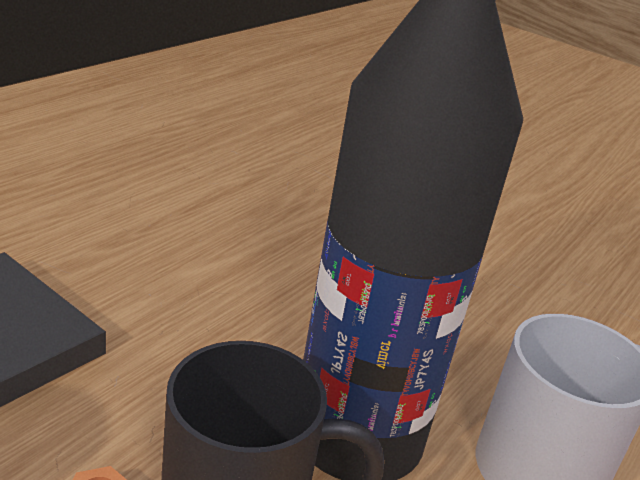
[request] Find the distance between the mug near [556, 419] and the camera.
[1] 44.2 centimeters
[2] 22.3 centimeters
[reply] [1] 44.2 centimeters
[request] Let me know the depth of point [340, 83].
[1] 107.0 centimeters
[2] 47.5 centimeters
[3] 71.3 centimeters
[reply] [1] 107.0 centimeters
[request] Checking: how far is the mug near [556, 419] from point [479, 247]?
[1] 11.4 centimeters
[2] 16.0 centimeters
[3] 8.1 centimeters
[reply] [1] 11.4 centimeters
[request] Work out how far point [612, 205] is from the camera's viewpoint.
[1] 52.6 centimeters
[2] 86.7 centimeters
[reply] [2] 86.7 centimeters
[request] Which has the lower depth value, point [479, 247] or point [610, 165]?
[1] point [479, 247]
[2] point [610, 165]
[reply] [1] point [479, 247]
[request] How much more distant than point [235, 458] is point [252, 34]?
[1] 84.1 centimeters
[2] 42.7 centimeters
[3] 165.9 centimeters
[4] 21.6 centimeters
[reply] [1] 84.1 centimeters
